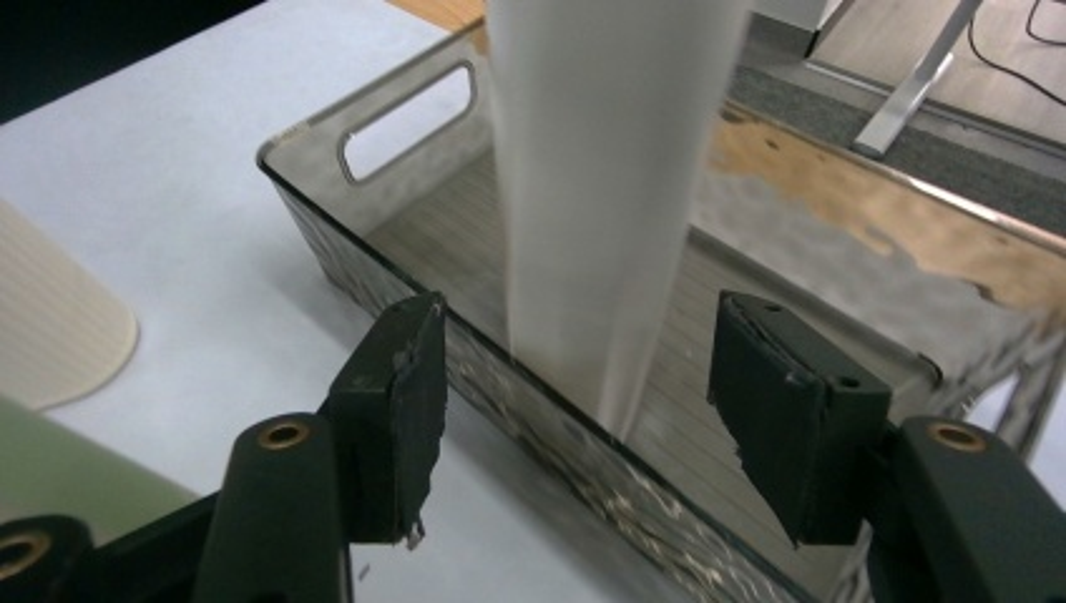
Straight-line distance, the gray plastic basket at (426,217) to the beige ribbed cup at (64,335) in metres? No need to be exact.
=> It comes to 0.17 metres.
